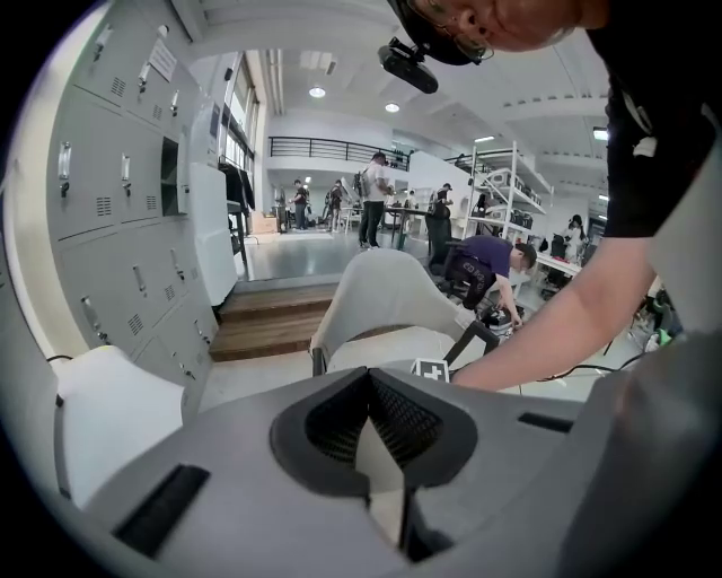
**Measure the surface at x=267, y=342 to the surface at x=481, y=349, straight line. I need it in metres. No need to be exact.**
approx. 1.64 metres

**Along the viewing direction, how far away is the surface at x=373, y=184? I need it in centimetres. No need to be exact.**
approx. 236 centimetres

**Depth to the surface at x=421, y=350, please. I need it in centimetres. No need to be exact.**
approx. 123 centimetres

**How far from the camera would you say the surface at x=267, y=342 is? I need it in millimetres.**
approx. 1029 millimetres

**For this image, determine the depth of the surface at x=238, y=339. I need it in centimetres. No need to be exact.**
approx. 102 centimetres

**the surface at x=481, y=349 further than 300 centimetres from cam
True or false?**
false

